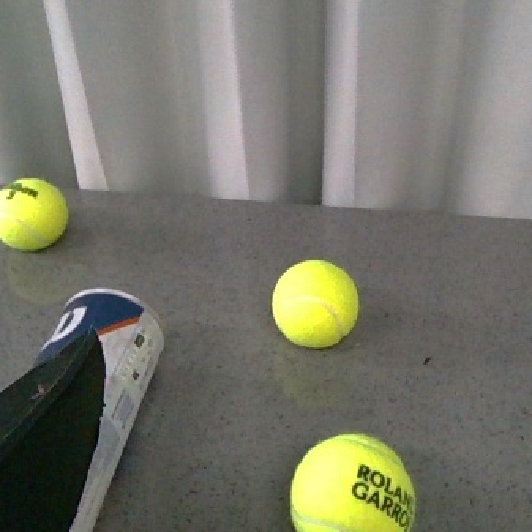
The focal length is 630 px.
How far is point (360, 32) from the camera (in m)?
0.580
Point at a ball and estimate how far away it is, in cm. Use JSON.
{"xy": [352, 488], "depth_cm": 30.9}
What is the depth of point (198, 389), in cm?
45.8
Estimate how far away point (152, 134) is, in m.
0.709
